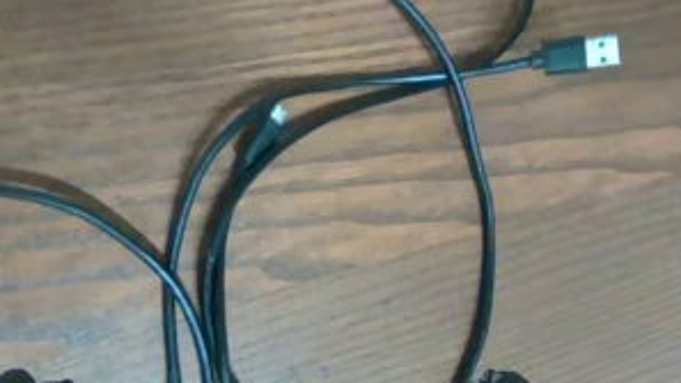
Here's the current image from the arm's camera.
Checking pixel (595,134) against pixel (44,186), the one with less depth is pixel (44,186).
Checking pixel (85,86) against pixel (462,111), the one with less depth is pixel (85,86).
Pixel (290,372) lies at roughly 29.5 cm from the camera.
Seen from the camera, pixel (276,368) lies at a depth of 29.3 cm.
